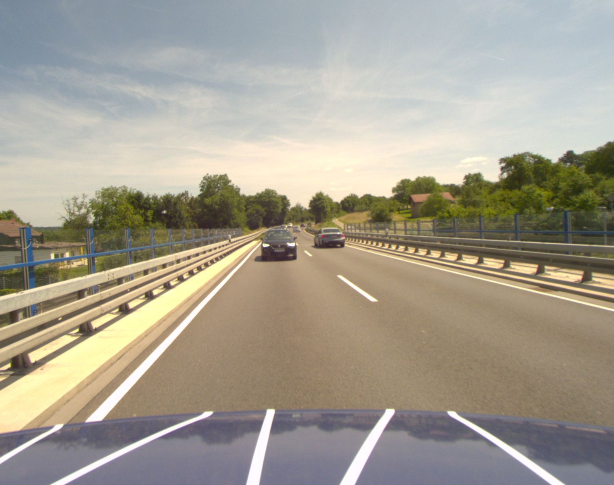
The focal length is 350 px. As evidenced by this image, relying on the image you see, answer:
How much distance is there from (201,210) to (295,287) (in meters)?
56.2

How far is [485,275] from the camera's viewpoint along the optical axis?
10.7 meters

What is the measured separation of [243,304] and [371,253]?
1298 cm

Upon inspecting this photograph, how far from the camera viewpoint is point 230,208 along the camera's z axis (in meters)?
61.4

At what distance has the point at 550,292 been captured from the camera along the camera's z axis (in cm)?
837

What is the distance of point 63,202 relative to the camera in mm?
72051

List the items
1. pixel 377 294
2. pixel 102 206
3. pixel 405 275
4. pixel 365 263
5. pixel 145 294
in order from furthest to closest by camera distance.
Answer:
pixel 102 206 → pixel 365 263 → pixel 405 275 → pixel 377 294 → pixel 145 294

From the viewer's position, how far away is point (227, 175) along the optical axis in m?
65.9

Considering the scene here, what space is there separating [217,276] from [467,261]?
9.13m

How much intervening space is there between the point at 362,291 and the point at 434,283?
7.39 ft

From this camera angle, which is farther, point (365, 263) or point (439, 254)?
point (439, 254)

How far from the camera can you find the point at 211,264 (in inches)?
604

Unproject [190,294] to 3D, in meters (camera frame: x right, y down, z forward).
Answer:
(-3.00, 1.31, 8.73)

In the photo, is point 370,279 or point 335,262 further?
point 335,262

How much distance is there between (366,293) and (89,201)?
84034 millimetres

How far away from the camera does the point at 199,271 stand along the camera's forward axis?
12.7m

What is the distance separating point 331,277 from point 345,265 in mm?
3381

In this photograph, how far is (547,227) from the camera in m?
44.4

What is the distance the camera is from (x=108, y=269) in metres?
32.3

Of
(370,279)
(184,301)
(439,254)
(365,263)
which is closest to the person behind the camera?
(184,301)

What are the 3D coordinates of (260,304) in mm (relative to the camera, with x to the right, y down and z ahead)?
(-1095, 1367, 7801)

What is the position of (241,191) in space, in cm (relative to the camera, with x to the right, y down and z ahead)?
(-1306, -979, 6671)

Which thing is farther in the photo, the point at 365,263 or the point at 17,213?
the point at 17,213
